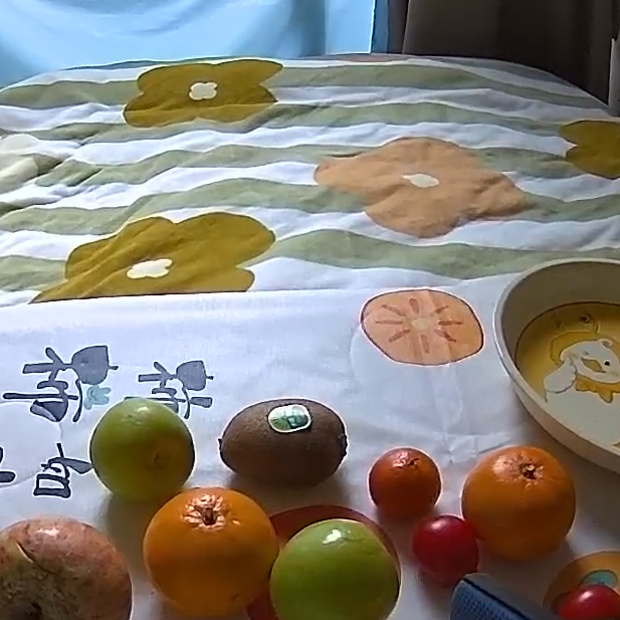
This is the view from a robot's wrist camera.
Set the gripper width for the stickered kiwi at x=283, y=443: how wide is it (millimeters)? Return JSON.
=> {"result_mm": 45}
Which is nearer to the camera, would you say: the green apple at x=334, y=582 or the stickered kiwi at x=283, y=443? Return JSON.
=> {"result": "green apple"}
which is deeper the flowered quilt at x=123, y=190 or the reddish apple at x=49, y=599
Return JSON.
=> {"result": "flowered quilt"}
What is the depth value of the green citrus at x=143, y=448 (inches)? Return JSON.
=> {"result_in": 14.6}
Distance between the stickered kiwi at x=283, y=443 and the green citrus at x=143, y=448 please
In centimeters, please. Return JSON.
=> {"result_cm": 7.0}
